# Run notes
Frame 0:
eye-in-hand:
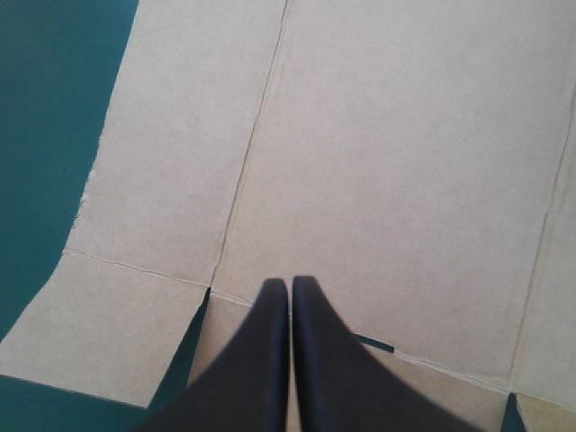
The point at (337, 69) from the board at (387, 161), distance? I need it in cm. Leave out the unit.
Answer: 6.8
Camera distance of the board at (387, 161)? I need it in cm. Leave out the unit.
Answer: 26.8
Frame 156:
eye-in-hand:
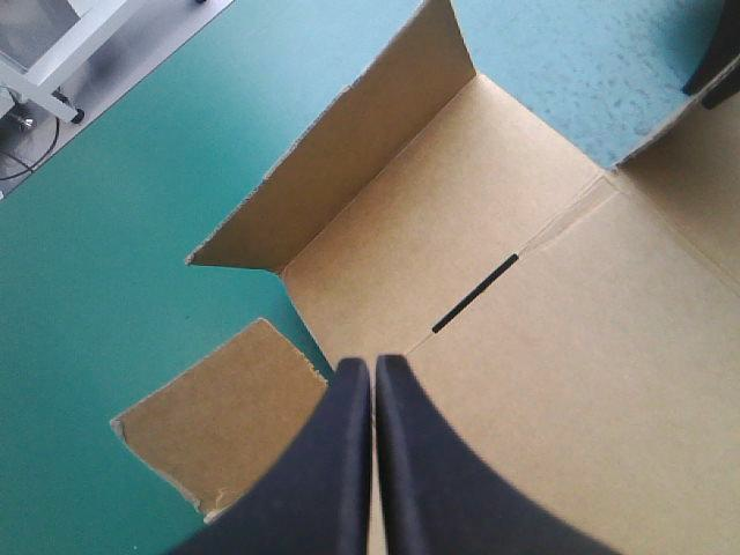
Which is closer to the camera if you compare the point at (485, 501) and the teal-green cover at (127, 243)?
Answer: point at (485, 501)
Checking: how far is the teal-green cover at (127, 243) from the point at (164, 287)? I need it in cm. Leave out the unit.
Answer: 5.8
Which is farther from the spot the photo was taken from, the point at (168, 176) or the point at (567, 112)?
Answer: point at (168, 176)
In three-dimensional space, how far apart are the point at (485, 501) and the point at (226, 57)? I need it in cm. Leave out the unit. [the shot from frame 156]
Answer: 47.9
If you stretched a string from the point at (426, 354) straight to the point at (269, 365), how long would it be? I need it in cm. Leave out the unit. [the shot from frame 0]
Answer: 20.0
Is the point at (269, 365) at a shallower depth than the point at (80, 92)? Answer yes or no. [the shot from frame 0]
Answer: yes
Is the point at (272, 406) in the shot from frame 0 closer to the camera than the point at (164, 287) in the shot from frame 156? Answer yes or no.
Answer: yes
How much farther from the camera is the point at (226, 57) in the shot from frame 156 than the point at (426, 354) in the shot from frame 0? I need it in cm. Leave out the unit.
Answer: 23.7
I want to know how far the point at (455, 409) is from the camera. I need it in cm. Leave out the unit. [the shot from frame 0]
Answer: 24.1
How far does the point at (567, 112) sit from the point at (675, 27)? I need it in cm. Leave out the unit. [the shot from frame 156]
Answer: 8.2
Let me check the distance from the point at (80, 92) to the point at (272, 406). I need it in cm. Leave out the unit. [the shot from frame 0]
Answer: 33.7
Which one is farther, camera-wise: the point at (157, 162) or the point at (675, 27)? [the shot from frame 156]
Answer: point at (157, 162)
